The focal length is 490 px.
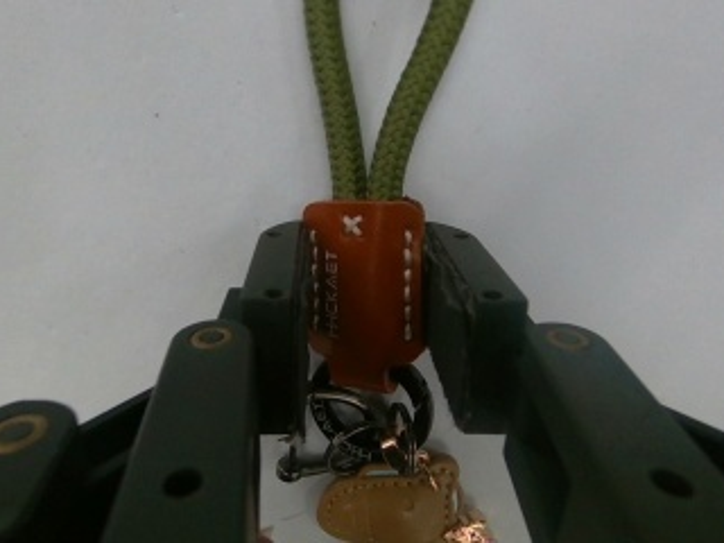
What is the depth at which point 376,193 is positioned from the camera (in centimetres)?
9.2

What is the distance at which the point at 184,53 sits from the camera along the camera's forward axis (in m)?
0.098

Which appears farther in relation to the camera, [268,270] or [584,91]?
[584,91]

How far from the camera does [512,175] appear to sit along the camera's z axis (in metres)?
0.110

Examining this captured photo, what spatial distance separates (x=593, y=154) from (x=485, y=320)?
0.060 meters

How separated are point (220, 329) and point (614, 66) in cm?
9.8

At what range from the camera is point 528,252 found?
11.4cm

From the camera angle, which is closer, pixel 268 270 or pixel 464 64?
pixel 268 270

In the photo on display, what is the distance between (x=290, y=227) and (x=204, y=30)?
44 mm

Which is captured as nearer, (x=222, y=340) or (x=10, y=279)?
(x=222, y=340)

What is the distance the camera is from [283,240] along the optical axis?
8.8 centimetres

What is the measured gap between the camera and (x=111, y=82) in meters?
0.097

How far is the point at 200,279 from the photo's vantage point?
0.107 meters

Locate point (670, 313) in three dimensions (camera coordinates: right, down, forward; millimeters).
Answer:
(73, 10, 121)

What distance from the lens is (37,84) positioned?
95mm

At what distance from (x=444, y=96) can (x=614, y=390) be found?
6.8 centimetres

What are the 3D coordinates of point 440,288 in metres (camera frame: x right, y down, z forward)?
(0.013, 0.003, 0.085)
